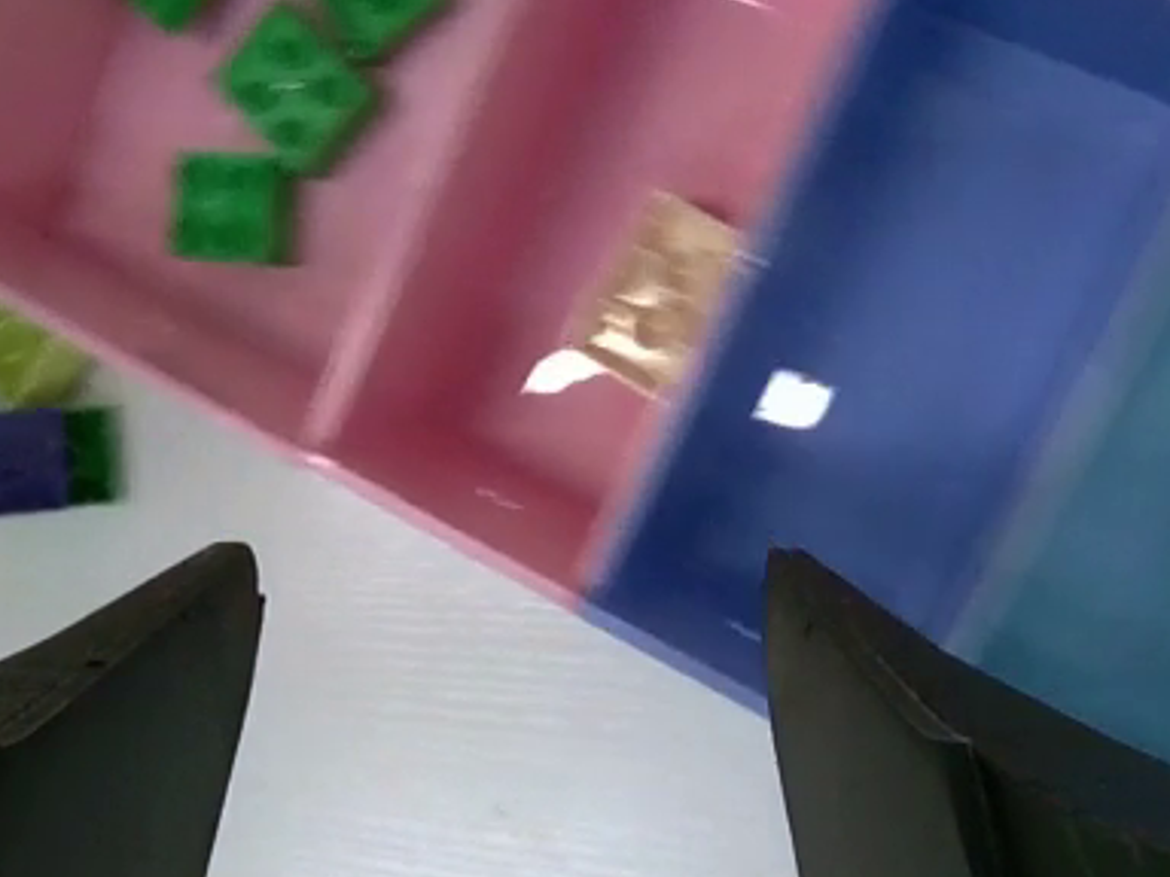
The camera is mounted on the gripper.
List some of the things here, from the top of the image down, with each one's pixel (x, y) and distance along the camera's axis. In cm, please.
green toy block: [303, 95], 33.7 cm
green toy block: [226, 205], 34.5 cm
green toy block: [92, 433], 37.8 cm

